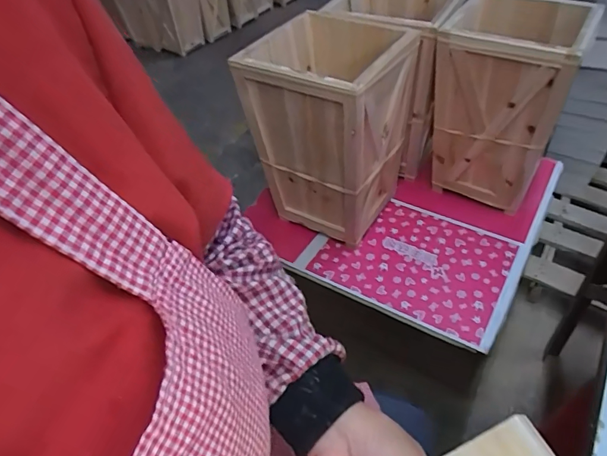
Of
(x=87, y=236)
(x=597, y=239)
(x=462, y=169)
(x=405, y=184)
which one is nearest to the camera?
(x=87, y=236)

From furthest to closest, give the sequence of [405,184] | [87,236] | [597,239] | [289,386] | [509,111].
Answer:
[597,239] → [405,184] → [509,111] → [289,386] → [87,236]

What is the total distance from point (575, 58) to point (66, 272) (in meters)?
0.76

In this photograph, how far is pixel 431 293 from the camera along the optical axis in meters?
0.81

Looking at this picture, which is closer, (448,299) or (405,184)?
(448,299)

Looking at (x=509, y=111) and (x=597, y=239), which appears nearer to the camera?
(x=509, y=111)

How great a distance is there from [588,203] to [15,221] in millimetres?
1644

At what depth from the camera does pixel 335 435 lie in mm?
316

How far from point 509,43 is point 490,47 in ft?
0.10

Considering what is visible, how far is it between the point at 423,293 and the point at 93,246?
2.334 feet

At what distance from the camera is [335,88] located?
25.09 inches

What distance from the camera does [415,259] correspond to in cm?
86.9

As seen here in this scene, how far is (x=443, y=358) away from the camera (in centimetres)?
99.7

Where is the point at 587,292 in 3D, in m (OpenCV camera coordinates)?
(0.611, 0.139, 0.857)

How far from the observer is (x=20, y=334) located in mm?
154

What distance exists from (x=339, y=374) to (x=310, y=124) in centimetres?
47.4

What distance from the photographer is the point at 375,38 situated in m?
0.77

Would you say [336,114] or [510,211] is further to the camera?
[510,211]

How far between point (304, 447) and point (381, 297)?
51.6 centimetres

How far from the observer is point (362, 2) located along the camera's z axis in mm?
1045

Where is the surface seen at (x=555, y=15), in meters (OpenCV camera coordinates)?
(0.501, -0.422, 0.804)

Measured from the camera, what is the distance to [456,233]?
908mm

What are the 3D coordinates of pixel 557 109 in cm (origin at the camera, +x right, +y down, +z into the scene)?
(45.8, -21.4, 72.8)
